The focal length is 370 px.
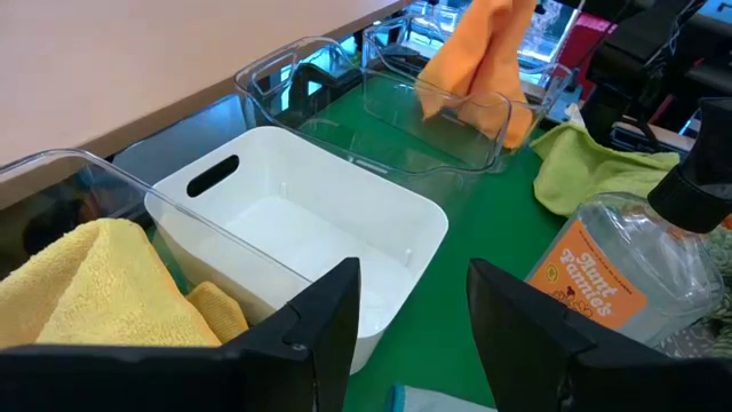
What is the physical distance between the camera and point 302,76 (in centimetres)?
50.5

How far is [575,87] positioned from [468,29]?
354 mm

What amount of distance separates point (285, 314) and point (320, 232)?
0.291m

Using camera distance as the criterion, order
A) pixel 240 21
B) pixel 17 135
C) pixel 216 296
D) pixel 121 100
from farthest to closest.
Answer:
pixel 240 21, pixel 121 100, pixel 17 135, pixel 216 296

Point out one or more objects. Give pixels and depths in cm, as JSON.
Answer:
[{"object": "orange towel", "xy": [479, 57], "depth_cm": 44.4}, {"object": "white basket", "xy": [309, 240], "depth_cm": 35.0}]

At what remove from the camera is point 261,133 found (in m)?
0.335

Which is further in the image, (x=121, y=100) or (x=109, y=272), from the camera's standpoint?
(x=121, y=100)

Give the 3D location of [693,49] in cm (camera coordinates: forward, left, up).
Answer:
(71.8, -63.4, 31.3)

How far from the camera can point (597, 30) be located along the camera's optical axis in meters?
0.847

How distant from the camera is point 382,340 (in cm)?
29.4

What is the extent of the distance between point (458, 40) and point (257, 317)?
14.92 inches

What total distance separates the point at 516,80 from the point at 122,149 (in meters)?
0.476

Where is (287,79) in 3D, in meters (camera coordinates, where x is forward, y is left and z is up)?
(0.451, 0.100, 0.159)

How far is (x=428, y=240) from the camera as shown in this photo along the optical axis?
0.289 meters

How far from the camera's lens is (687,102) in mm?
748

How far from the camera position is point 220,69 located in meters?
0.526

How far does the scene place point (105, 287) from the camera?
0.184m

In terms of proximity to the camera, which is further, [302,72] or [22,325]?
[302,72]
